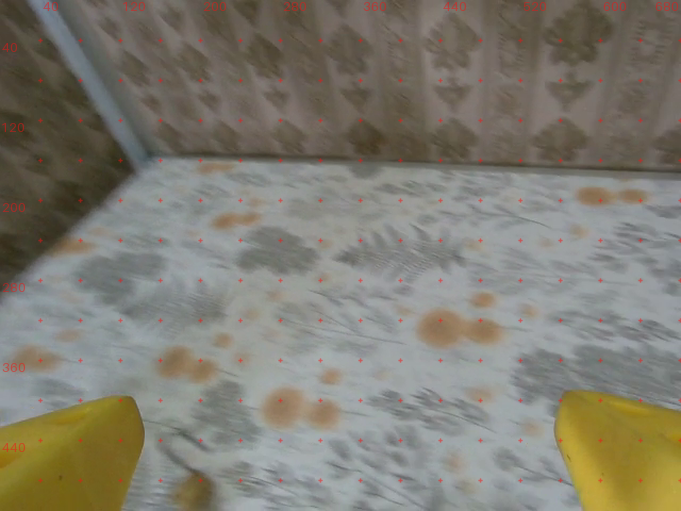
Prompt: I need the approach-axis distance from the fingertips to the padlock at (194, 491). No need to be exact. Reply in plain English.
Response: 16 centimetres or so.

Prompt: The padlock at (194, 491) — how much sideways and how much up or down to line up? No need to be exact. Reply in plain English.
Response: Correction is 12 centimetres left and 25 centimetres down.

